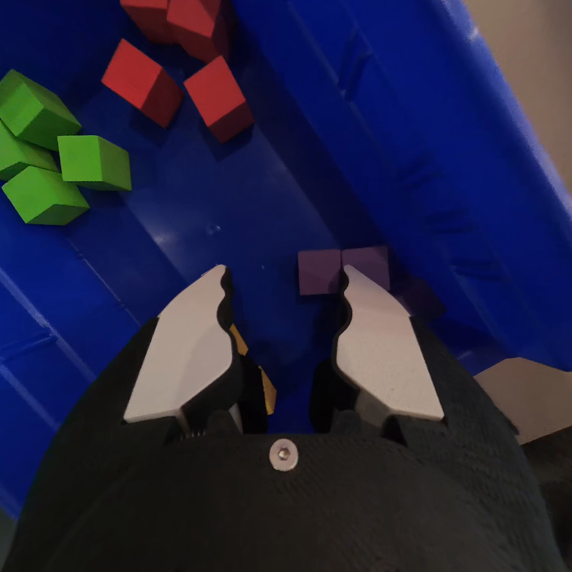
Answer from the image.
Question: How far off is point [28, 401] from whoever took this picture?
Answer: 115 millimetres

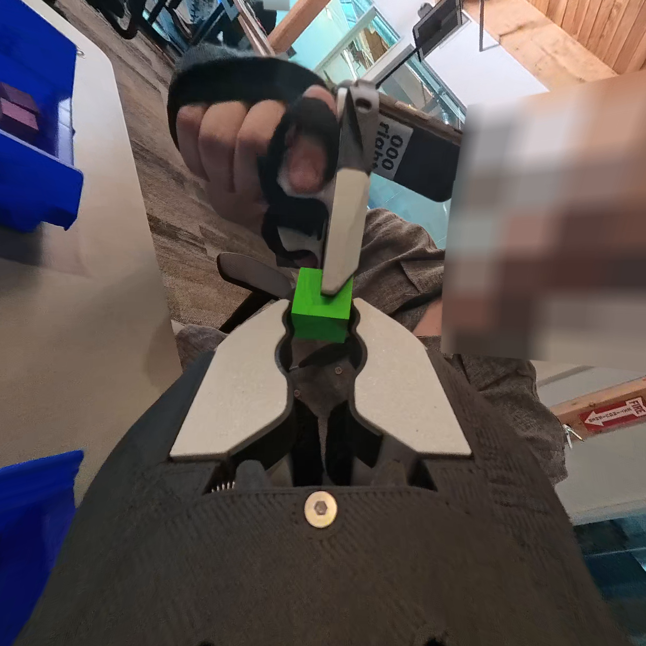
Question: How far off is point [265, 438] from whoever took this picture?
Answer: 67 millimetres

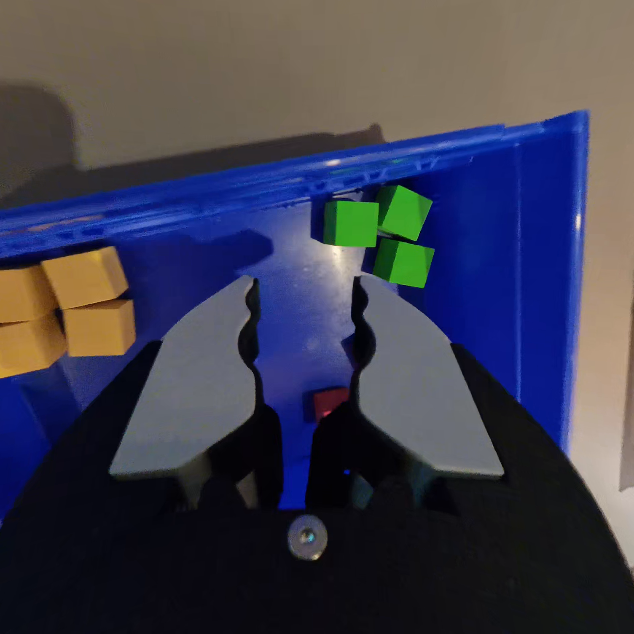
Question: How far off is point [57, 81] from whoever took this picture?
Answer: 158 millimetres

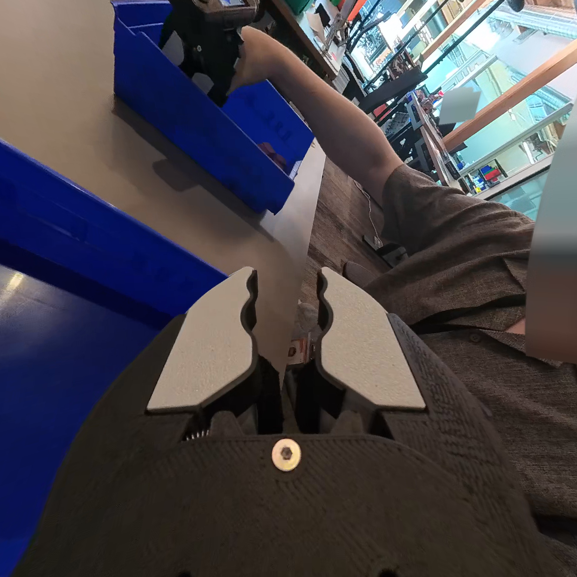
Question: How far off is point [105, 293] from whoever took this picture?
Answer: 245 millimetres

